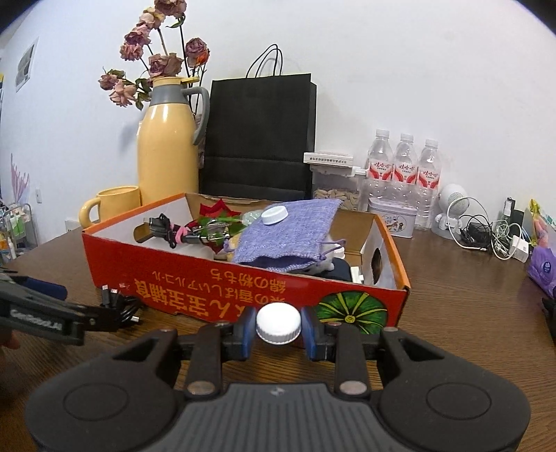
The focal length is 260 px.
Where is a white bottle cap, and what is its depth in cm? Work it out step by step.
Pixel: (278, 322)
Edge pixels: (278, 302), (278, 345)
Size in pixels = 345 - 302 = 43 px
Real size: about 2.5 cm
Distance from the camera = focal length * real size / size in pixels = 260 * 2.5 / 43 = 15.1 cm
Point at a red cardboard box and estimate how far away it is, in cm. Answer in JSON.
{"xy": [209, 283], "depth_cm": 20.0}
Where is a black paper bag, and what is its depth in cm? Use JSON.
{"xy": [259, 136], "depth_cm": 53.9}
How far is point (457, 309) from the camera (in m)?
0.263
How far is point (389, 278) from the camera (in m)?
0.208
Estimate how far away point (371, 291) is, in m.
0.167
